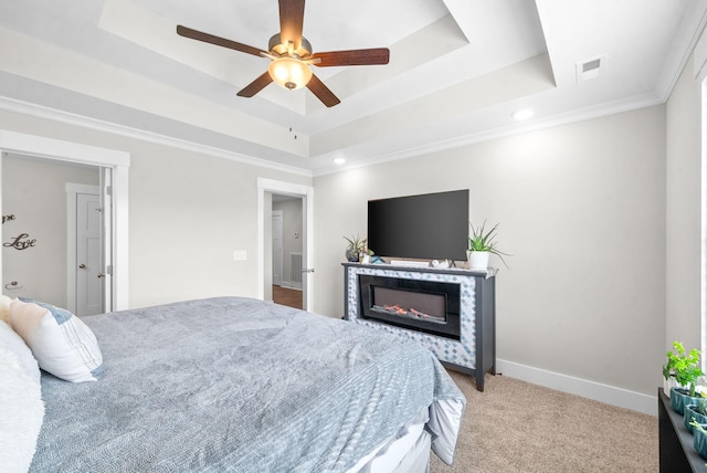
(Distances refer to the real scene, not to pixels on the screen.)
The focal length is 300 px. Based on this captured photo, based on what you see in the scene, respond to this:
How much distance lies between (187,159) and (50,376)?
2.63 meters

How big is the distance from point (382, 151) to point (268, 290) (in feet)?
12.5

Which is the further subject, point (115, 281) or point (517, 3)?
point (115, 281)

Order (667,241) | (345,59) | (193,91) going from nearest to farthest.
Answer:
(345,59), (667,241), (193,91)

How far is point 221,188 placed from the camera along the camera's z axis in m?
3.52

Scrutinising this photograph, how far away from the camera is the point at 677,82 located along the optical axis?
6.23 ft

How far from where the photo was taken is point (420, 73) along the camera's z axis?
237 centimetres

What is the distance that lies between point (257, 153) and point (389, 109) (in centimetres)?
161

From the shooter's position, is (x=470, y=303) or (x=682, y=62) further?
(x=470, y=303)

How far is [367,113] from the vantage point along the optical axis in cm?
306

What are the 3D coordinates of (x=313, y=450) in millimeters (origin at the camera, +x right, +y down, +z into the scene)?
(-119, 632, 900)

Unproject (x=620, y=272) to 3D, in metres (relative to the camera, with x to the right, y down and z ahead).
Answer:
(2.06, 0.28, 2.36)

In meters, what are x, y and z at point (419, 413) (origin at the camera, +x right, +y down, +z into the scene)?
(0.31, 0.83, 1.43)

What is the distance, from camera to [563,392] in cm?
255

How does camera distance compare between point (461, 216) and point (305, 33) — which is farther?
point (461, 216)

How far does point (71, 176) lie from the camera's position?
4.20m

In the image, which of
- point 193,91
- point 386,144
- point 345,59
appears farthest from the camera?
point 386,144

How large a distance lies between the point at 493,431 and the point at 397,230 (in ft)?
6.63

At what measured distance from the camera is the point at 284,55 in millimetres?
1679

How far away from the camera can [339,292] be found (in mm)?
4230

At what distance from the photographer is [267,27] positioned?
2.17 metres

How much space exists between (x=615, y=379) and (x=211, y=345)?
294 centimetres

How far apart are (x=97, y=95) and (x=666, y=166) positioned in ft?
13.5
